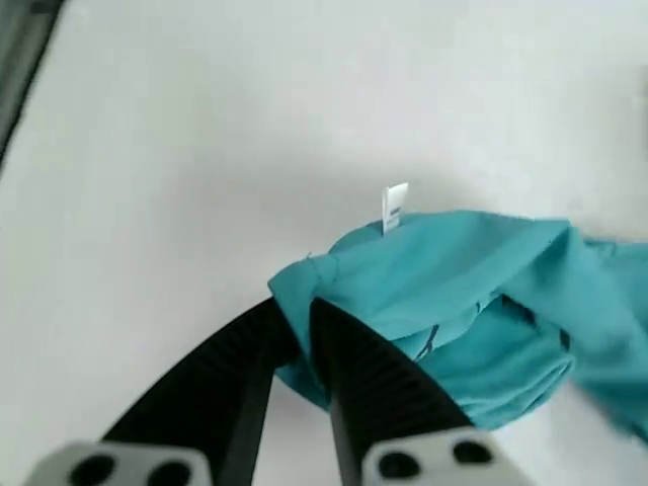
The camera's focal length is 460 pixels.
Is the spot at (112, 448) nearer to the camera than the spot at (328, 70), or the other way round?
the spot at (112, 448)
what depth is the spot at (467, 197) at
27.4 cm
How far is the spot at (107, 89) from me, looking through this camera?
34.2 cm
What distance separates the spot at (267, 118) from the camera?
31.1 cm
